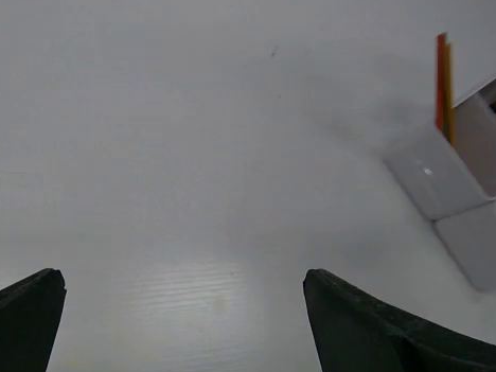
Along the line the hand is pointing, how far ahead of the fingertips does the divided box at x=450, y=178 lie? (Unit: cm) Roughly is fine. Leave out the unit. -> 21
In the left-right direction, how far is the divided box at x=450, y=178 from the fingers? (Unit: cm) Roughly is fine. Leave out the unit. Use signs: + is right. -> 25
